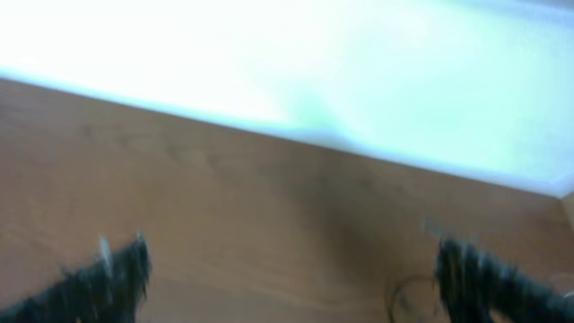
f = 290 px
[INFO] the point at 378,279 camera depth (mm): 509
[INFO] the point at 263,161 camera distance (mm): 622
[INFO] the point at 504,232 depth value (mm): 597
